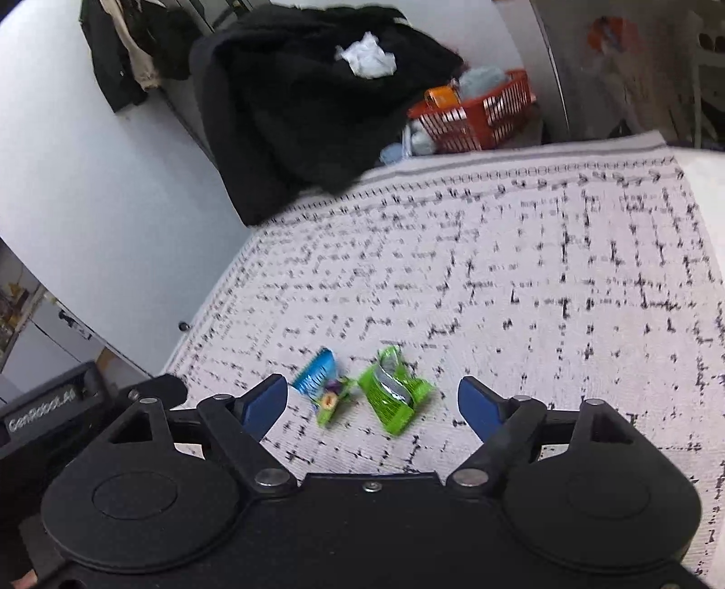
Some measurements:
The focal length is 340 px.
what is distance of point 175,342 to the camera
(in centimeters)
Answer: Approx. 127.5 centimeters.
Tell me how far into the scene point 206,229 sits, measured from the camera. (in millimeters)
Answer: Approx. 1375 millimeters.
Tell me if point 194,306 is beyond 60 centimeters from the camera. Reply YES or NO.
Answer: YES.
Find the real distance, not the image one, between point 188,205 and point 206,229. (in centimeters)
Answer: Approx. 14.7 centimeters.
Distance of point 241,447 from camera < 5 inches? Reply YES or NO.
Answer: YES.
